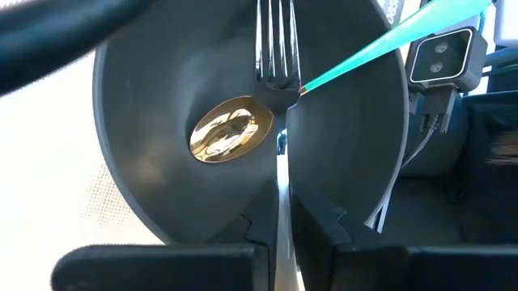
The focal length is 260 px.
> What distance separates the green-handled utensil at x=414, y=29 from the camera?
144 millimeters.
> Is the green-handled utensil at x=414, y=29 on the gripper's line, within 50 millimeters?
No.
